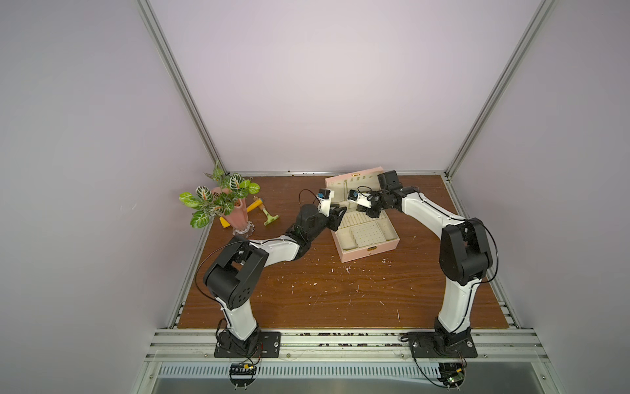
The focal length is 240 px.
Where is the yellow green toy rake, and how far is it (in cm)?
(270, 218), 106.6 cm
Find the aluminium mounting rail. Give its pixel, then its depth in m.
(381, 348), 0.754 m
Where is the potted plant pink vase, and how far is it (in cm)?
(226, 198), 87.1 cm
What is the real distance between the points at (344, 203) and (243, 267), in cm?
54.7
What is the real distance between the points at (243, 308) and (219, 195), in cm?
45.8
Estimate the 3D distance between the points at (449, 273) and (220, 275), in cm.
50.5
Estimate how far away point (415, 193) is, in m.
0.700
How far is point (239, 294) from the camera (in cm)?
47.7
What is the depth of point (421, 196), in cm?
67.6
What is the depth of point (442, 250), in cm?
54.9
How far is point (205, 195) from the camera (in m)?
0.800
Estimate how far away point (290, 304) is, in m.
0.831
